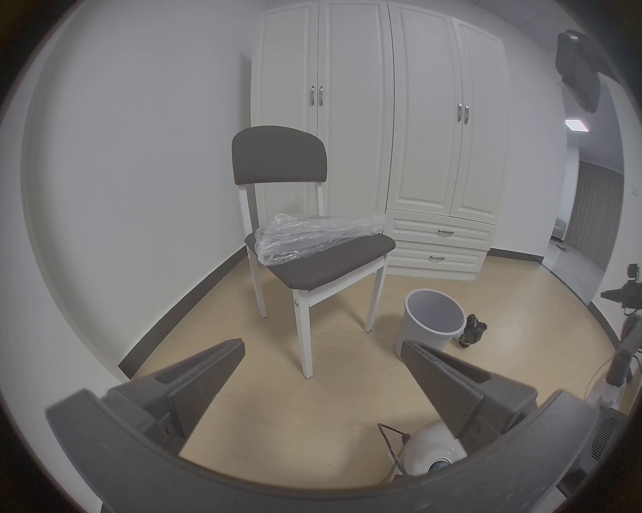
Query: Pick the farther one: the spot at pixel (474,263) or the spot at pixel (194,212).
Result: The spot at pixel (474,263), I'd say.
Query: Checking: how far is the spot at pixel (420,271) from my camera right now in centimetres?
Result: Looks like 106.9 cm.
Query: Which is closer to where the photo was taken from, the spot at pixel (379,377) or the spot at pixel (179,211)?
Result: The spot at pixel (379,377) is nearer.
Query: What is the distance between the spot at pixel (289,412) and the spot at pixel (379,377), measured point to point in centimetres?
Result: 33.4 cm
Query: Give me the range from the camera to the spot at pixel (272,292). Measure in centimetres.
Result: I'd say 95.9 cm.
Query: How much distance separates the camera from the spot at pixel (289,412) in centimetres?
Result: It's roughly 42.6 cm from the lens.
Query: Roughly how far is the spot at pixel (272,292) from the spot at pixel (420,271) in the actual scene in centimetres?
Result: 96.1 cm or so.
